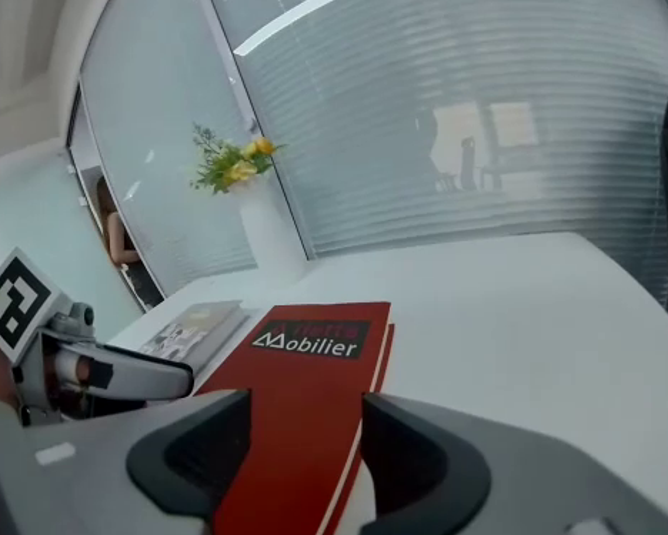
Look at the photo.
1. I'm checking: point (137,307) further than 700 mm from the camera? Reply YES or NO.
YES
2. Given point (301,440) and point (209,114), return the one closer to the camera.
Point (301,440)
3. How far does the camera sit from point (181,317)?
353 mm
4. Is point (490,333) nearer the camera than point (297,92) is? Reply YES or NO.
YES
